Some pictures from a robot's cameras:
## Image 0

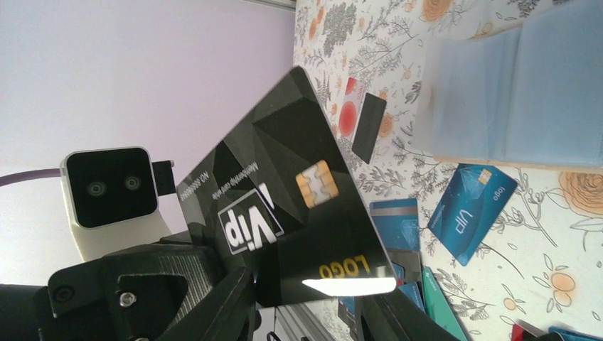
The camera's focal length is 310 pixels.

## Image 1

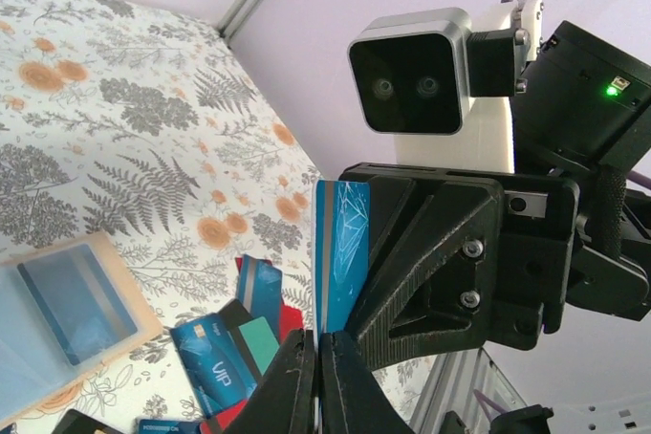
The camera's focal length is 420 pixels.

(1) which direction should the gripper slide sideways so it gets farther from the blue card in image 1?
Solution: right
